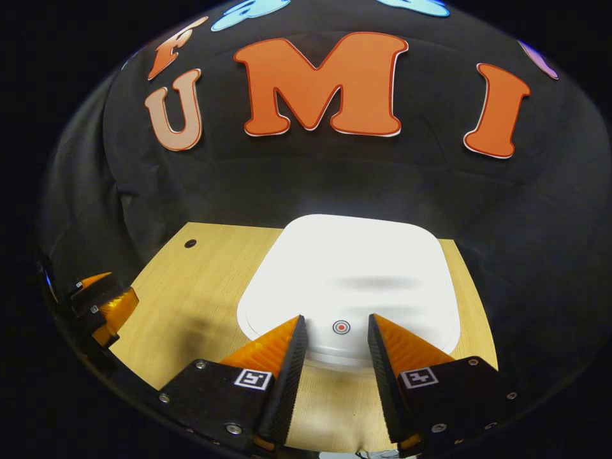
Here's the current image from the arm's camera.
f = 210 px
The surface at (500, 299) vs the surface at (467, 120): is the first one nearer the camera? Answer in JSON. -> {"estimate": false}
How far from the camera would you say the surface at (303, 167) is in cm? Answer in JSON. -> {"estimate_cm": 46.6}
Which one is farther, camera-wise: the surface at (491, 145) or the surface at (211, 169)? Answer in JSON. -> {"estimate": "surface at (211, 169)"}
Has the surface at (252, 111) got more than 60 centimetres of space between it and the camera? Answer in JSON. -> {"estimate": false}
